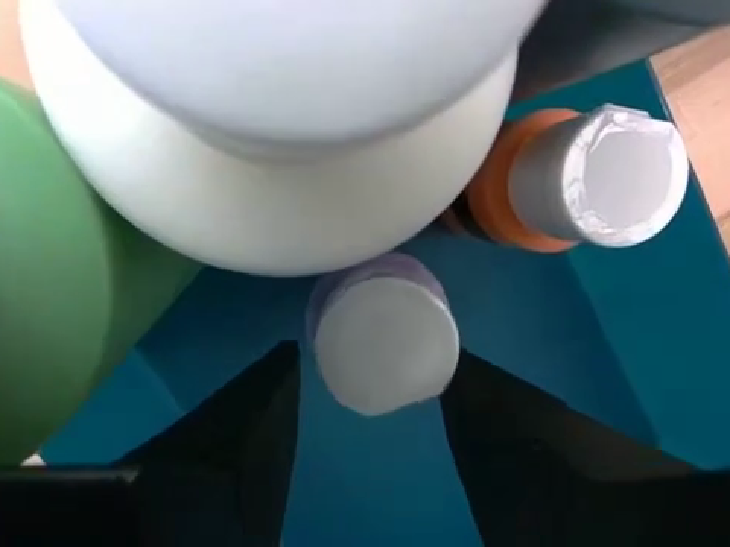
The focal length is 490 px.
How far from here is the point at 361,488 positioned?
210 millimetres

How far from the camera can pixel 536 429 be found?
7.0 cm

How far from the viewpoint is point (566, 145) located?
0.319 ft

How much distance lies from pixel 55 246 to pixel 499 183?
9.7cm

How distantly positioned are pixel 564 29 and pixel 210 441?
7.2 cm

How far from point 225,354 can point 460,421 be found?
12.0 cm

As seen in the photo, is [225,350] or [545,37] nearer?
[545,37]

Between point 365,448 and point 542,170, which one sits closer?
point 542,170

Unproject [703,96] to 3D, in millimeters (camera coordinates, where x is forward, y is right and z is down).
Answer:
(210, 137, -72)

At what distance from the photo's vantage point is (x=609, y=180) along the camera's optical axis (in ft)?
0.319

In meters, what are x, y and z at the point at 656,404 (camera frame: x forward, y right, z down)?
(0.222, 0.126, 0.057)

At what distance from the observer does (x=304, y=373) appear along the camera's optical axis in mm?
197

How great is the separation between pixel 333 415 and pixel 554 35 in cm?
16.6

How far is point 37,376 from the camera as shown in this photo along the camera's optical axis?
1.90 inches

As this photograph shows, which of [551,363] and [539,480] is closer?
[539,480]

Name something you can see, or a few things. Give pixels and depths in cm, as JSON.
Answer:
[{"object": "small grey-capped bottle", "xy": [384, 338], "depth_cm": 8.8}]

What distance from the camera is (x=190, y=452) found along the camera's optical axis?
0.196ft

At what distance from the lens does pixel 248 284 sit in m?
0.186
